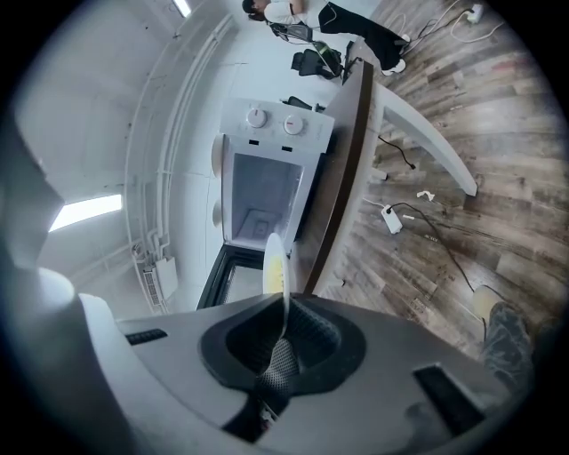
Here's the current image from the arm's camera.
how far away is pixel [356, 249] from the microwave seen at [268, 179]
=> Around 41.4 inches, point to point.
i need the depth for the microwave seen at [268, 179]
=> The microwave seen at [268, 179] sits about 22.2 inches away.
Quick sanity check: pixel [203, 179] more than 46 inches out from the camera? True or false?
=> true
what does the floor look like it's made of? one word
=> wood
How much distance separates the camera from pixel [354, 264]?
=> It's 45.5 inches away.
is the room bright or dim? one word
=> bright
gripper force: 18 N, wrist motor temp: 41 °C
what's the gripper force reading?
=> 18 N
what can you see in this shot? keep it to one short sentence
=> a white microwave with its door open, a table, a plate, some cables on the floor and a person in the background.
